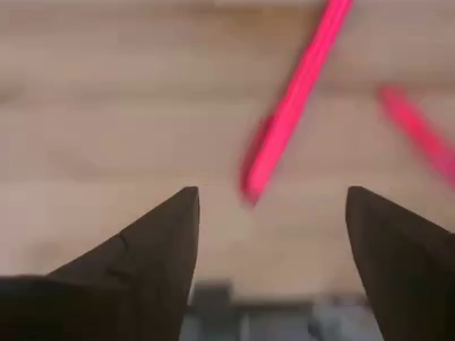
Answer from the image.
- Horizontal alignment with the pink marker at (449, 160) requires moving which way, left or right?
- Right
- How far is the pink marker at (449, 160) in front of your fingers, counting only the gripper's forward direction in cm?
- 7.7 cm
